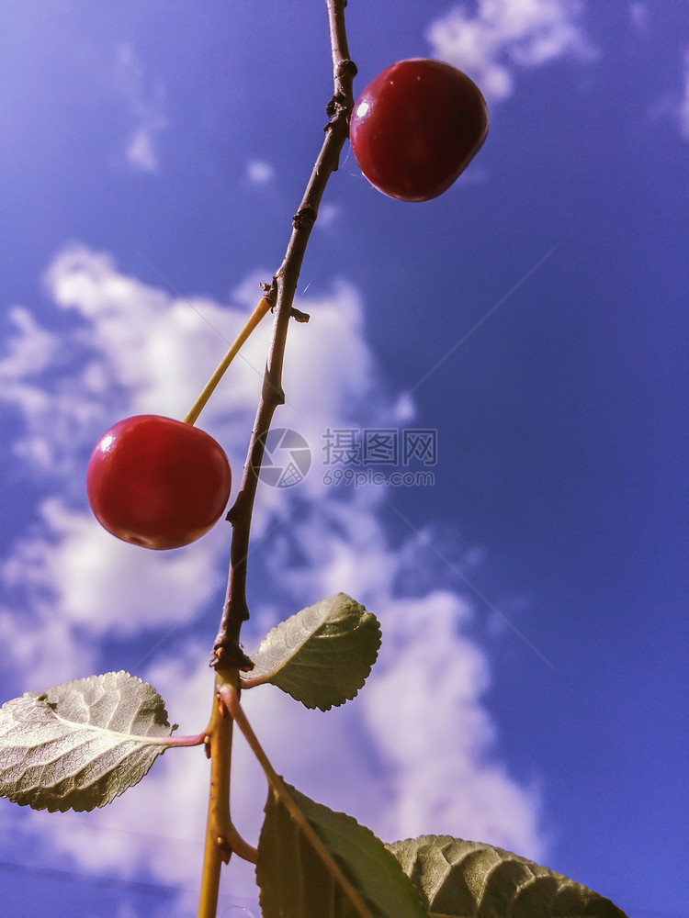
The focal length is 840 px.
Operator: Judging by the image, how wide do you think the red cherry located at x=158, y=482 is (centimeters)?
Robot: roughly 2.0 centimetres
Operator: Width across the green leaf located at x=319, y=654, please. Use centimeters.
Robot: 1.3 centimetres, roughly.
